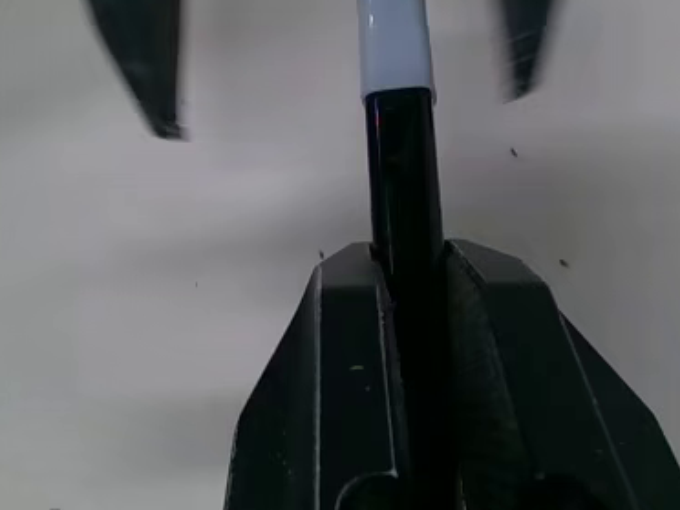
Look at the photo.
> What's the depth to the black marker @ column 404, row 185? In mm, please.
Approx. 95 millimeters.
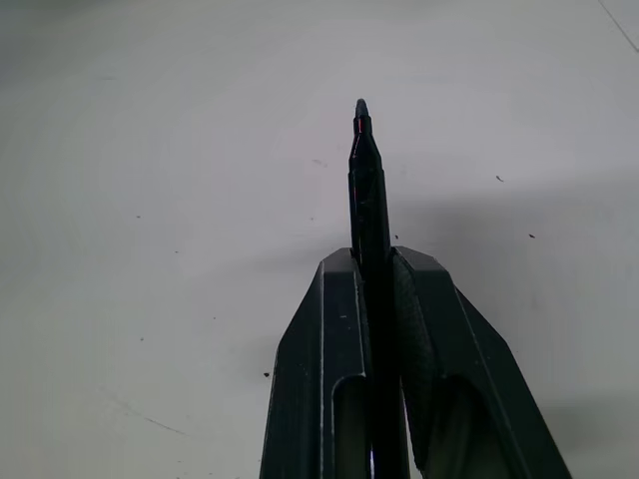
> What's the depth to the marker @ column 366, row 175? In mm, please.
Approx. 96 millimeters.
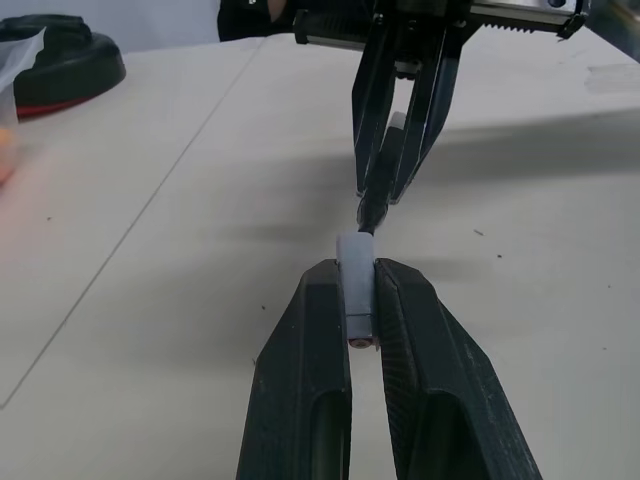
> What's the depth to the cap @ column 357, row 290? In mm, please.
Approx. 93 millimeters.
